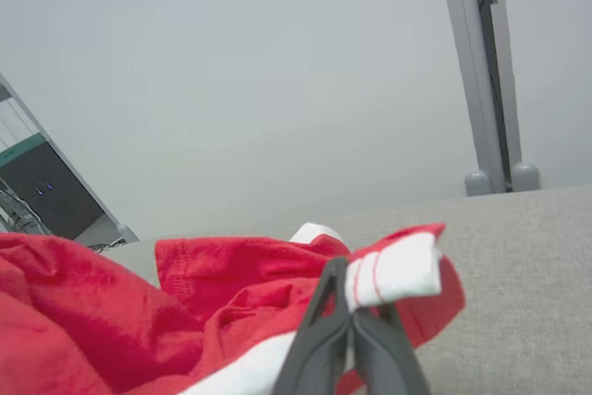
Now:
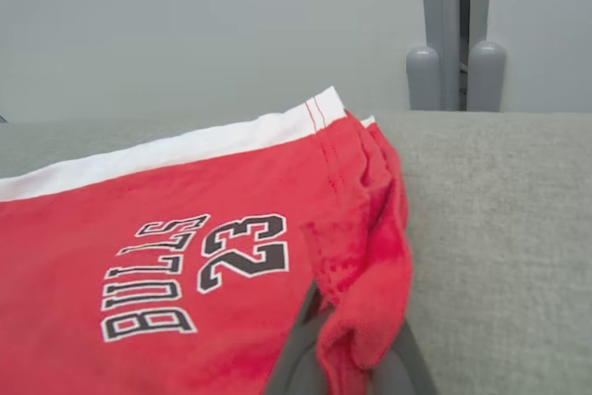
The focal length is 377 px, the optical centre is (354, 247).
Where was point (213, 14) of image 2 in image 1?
[331, 166]
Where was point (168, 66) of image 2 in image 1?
[293, 204]
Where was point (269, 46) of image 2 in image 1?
[367, 183]
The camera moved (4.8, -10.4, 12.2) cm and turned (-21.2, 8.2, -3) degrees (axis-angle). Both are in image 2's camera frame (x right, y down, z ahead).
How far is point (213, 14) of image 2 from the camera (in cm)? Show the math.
In image 1: (331, 166)
Lens distortion: small
Without the rotation = (331, 166) rotated by (21.2, -8.2, 3) degrees = (276, -8)
Parallax in x = 276 - 213 = 63 px
Pixels from centre = 276 - 354 = -78 px
Depth = (focal length * move right - pixels from centre * move ahead) / parallax = (377 * 4.8 - (-78) * 12.2) / 63 = (1809.6 - (-951.6)) / 63 = 2761.2 / 63 = 43.8 cm
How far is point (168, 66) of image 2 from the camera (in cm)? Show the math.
In image 1: (293, 204)
Lens distortion: small
Without the rotation = (293, 204) rotated by (21.2, -8.2, 3) degrees = (231, 39)
Parallax in x = 231 - 168 = 63 px
Pixels from centre = 231 - 354 = -123 px
Depth = (focal length * move right - pixels from centre * move ahead) / parallax = (377 * 4.8 - (-123) * 12.2) / 63 = (1809.6 - (-1500.6)) / 63 = 3310.2 / 63 = 52.5 cm
